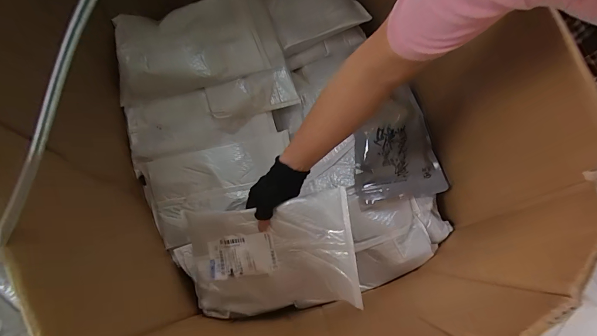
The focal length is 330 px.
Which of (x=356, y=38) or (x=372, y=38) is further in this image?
(x=356, y=38)

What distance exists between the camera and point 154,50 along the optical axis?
69.4 centimetres

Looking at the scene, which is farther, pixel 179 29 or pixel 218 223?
pixel 179 29

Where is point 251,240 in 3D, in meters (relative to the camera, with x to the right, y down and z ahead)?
(-0.082, 0.125, 0.563)

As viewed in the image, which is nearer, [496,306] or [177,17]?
[496,306]

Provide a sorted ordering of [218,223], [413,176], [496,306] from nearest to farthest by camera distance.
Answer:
1. [496,306]
2. [218,223]
3. [413,176]

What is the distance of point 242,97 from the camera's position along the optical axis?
0.725 m

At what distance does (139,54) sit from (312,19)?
379mm

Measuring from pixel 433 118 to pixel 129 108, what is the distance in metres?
0.638

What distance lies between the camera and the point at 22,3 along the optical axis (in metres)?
0.547

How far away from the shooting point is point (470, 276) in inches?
17.61

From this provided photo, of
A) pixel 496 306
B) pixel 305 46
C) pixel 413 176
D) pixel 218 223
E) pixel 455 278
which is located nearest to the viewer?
pixel 496 306

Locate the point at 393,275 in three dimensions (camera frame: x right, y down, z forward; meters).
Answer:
(0.187, 0.213, 0.643)

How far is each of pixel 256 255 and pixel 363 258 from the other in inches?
8.57

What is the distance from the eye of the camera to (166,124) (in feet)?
2.315

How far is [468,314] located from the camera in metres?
0.358

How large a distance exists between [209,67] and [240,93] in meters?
0.085

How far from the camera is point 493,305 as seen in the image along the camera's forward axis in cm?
34.2

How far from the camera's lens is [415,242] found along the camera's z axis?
0.638m

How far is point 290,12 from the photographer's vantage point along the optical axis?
0.742 meters

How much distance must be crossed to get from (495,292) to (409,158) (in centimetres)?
34.3

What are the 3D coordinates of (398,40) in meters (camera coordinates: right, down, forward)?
(0.096, -0.123, 0.313)

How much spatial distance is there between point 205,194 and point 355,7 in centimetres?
51.3
